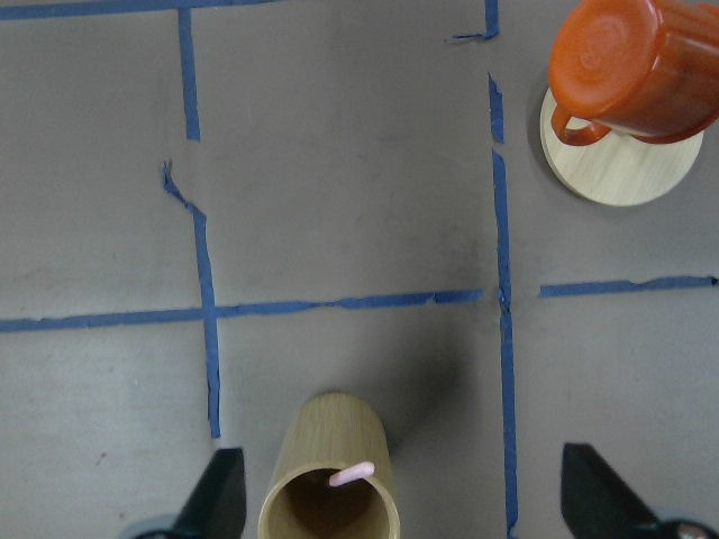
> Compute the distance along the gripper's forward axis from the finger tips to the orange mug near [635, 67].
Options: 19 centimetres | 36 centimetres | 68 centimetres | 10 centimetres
10 centimetres
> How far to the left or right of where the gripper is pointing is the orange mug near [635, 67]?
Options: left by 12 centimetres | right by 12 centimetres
right by 12 centimetres
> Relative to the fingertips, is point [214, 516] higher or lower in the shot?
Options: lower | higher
lower
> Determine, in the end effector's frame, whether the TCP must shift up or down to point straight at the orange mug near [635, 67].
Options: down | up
up
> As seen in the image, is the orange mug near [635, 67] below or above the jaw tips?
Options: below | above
above
